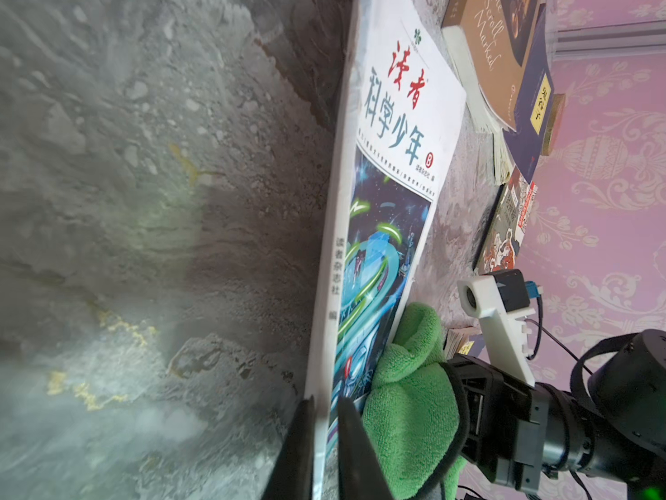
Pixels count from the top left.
Prompt: Ranking the spot at pixel [83, 365] and the spot at pixel [662, 74] by distance from the camera, which comes out farther?
Options: the spot at pixel [662, 74] | the spot at pixel [83, 365]
Response: the spot at pixel [662, 74]

Prompt: How far is the spot at pixel [549, 314] from where the picture was taken?
Options: 11.4 cm | 36.1 cm | 20.3 cm | 64.2 cm
Response: 64.2 cm

Prompt: Could you check which is nearer to the camera, the spot at pixel [270, 359] or the spot at pixel [503, 426]?
Options: the spot at pixel [503, 426] | the spot at pixel [270, 359]
Response: the spot at pixel [270, 359]

Prompt: please estimate depth for the spot at pixel [222, 86]
Options: 15.9 cm | 6.4 cm | 25.2 cm | 10.1 cm
Response: 10.1 cm

Prompt: Give me the depth of the spot at pixel [601, 337].
Options: 35.9 cm | 21.6 cm | 59.5 cm
Response: 59.5 cm

Prompt: Next, the distance between the spot at pixel [222, 86] and the spot at pixel [270, 359].
Options: 3.9 cm | 11.8 cm | 6.8 cm
Response: 11.8 cm

